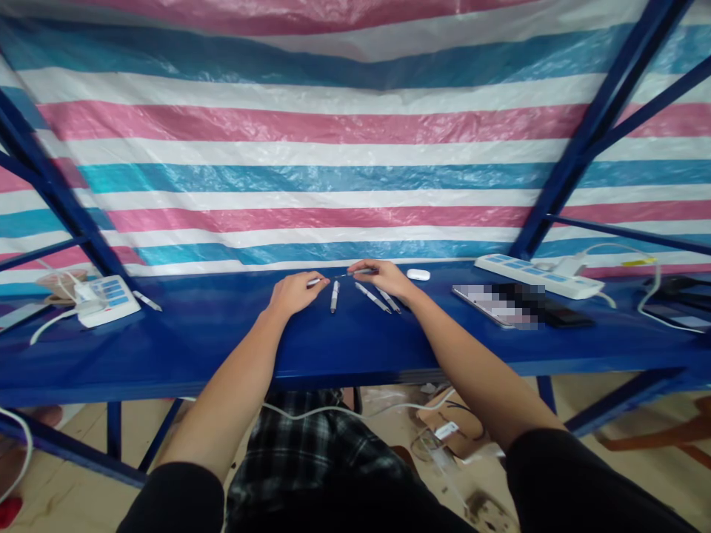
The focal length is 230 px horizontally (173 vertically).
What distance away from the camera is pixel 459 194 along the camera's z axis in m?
0.67

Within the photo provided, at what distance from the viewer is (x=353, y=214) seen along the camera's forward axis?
63.5 cm

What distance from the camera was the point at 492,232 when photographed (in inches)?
29.35

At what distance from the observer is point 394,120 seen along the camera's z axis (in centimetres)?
55.6

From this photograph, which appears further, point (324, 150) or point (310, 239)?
point (310, 239)

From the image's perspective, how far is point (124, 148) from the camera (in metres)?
0.40

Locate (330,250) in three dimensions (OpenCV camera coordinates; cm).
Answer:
(-7.8, -6.1, 67.9)

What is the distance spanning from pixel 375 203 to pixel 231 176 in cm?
36.9

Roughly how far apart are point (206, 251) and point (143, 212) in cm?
19.5

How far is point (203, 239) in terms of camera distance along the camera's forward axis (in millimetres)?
567

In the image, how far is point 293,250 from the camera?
643 mm

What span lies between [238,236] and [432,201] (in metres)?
0.53

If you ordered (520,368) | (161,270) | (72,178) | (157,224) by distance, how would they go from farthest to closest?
(520,368)
(161,270)
(157,224)
(72,178)

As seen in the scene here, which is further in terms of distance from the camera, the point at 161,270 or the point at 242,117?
the point at 161,270

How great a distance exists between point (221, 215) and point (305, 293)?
0.34 m

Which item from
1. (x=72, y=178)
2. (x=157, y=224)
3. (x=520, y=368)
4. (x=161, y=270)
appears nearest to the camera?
(x=72, y=178)

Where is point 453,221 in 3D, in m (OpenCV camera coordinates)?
(0.265, -0.167, 0.724)

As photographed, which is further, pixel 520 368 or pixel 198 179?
pixel 520 368

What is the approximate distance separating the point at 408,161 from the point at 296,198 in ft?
0.97

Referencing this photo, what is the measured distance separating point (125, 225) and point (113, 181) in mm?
136

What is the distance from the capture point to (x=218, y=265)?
2.030 ft

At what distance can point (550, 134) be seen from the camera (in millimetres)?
586

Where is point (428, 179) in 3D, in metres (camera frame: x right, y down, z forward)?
(0.177, -0.292, 0.642)
